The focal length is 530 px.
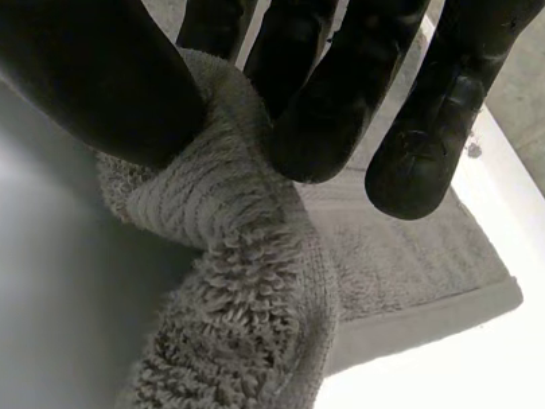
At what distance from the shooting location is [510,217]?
0.56 meters

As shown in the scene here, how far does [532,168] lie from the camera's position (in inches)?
26.18

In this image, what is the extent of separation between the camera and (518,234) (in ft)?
1.81

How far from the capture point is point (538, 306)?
0.51 meters

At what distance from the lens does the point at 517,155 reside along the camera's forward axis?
0.67 m

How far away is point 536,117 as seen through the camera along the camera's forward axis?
0.67 meters

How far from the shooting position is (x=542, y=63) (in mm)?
667
